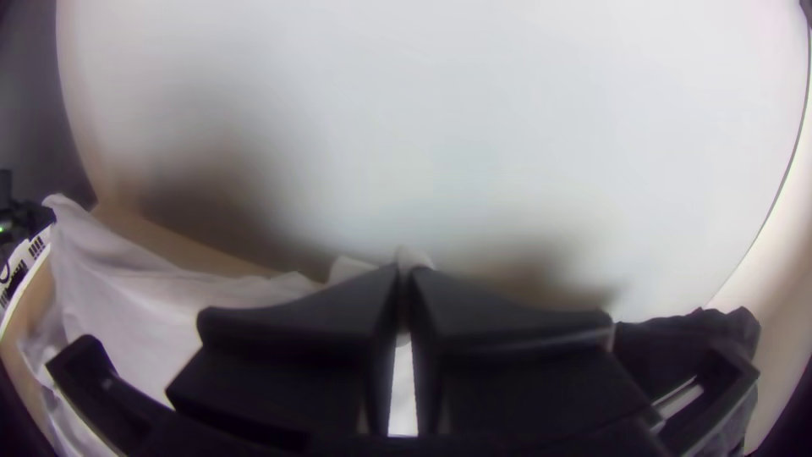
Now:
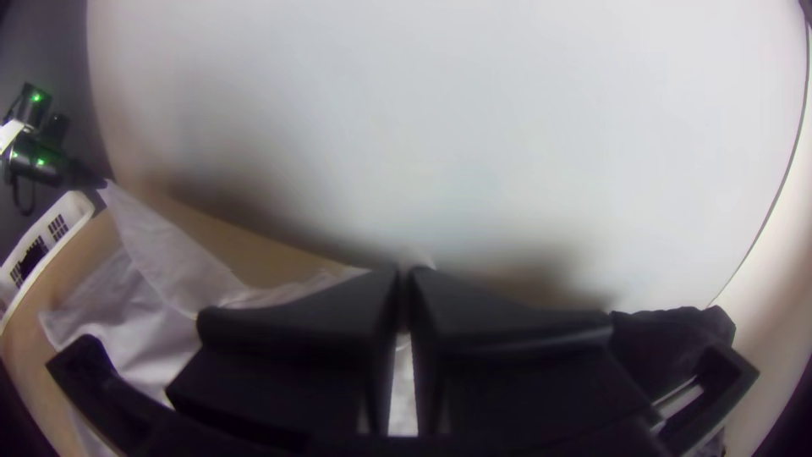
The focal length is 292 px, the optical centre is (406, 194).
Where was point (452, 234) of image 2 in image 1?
[419, 231]
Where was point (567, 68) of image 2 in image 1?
[544, 19]
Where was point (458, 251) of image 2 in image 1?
[429, 251]
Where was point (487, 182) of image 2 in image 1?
[454, 167]
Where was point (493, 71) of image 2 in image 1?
[448, 28]
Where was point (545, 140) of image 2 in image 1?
[522, 110]
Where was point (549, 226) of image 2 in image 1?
[535, 216]
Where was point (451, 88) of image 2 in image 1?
[397, 54]
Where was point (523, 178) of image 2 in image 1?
[498, 161]
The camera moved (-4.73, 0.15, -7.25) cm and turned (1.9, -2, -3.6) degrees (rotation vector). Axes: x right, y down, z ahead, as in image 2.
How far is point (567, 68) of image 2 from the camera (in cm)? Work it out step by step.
Match in image 1: (544, 19)
Lens distortion: too large to triangulate
Estimated depth ≈ 29.3 cm
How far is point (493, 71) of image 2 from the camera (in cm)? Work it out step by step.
Match in image 1: (448, 28)
Lens distortion: too large to triangulate
Estimated depth ≈ 32.3 cm
